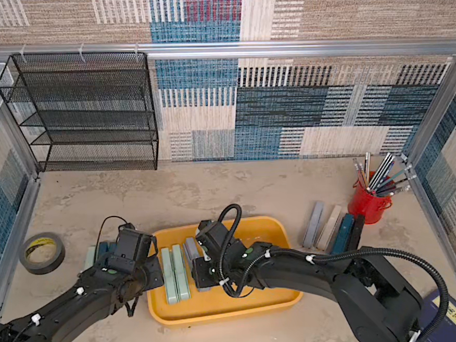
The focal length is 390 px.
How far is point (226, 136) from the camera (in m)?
1.197
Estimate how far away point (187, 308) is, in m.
0.916
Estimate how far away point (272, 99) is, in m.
1.107
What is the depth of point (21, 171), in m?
1.208
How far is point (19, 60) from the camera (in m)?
0.945
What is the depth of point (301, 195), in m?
1.151
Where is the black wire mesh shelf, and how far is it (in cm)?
(73, 111), 111.0 cm
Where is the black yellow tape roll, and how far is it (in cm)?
(41, 254), 103.1 cm
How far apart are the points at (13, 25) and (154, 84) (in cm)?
35.1
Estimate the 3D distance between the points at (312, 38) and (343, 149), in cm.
40.6
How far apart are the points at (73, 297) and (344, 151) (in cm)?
97.7
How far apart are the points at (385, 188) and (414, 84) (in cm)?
30.0
